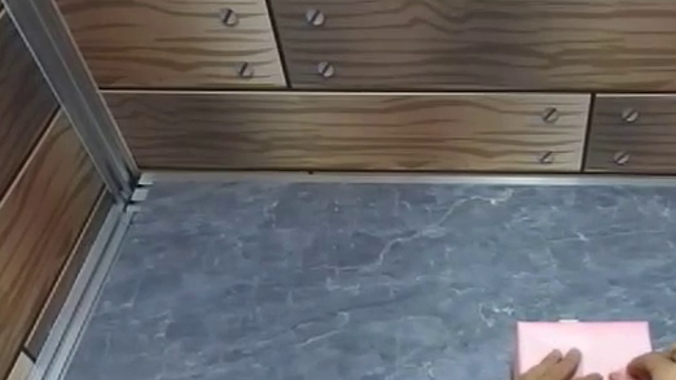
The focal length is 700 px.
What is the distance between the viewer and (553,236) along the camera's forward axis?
780mm

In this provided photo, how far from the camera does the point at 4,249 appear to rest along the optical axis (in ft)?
2.60

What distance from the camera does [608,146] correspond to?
0.84m

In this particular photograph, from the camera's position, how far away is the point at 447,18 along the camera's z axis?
76.5 cm

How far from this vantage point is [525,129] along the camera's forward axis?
840mm

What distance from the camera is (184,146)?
96.5 centimetres

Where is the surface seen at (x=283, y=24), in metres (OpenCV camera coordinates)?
(-0.055, -0.175, 0.808)

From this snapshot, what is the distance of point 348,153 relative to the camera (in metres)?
0.92

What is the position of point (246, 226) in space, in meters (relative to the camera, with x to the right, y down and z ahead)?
(-0.106, 0.045, 0.868)

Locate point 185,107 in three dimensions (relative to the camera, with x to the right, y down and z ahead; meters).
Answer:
(-0.181, -0.096, 0.921)

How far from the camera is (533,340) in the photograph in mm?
612

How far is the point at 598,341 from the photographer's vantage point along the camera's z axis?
0.60 metres
